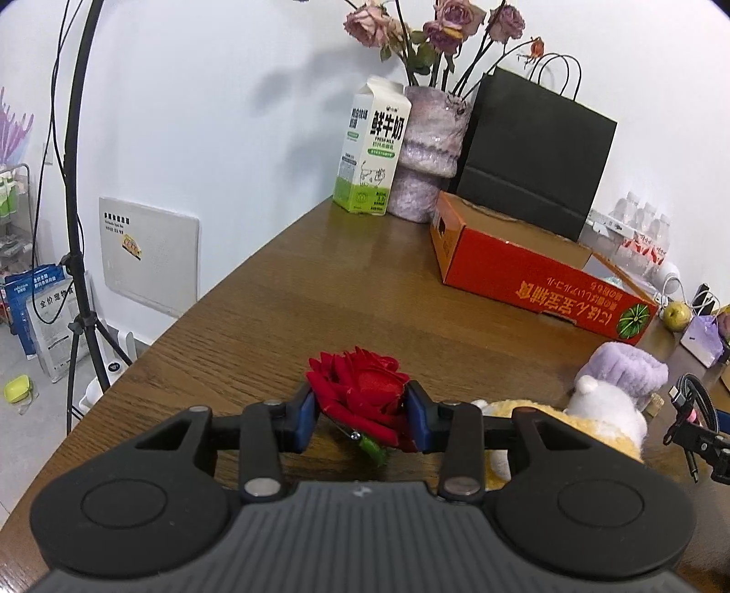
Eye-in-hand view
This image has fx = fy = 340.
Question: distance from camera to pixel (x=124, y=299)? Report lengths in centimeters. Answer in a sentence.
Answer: Pixel (x=124, y=299) has a depth from the camera of 95.4 cm.

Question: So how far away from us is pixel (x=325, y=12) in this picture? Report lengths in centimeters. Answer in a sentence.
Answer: In camera coordinates, pixel (x=325, y=12) has a depth of 51.4 cm.

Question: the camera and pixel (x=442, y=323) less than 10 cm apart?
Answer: no

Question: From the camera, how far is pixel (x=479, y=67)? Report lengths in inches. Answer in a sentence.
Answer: The camera sees pixel (x=479, y=67) at a depth of 20.7 in.

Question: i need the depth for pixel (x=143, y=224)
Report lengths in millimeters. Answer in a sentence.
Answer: From where the picture was taken, pixel (x=143, y=224) is about 801 mm away.

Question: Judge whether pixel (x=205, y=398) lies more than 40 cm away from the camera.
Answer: no

